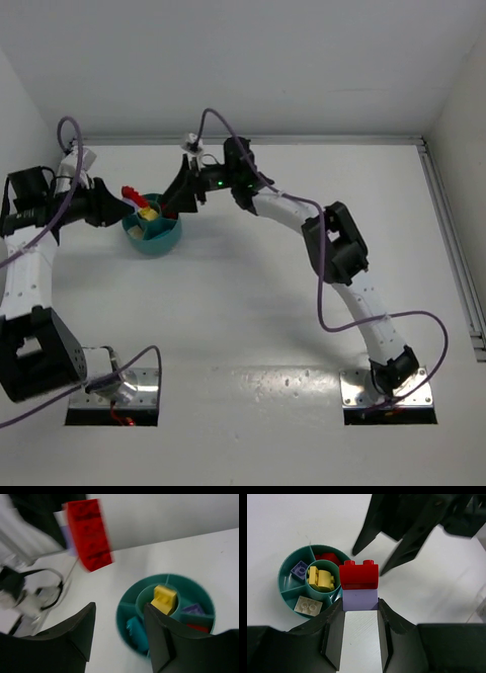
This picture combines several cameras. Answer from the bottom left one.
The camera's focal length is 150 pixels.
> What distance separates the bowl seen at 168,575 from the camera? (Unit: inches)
Close to 10.1 in.
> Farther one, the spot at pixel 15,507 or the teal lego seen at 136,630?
The teal lego seen at 136,630, by depth.
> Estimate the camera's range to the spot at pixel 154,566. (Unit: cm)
42.0 cm.
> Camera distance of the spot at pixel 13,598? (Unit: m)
That's 0.371 m.
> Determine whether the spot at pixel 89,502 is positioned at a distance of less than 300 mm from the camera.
Yes
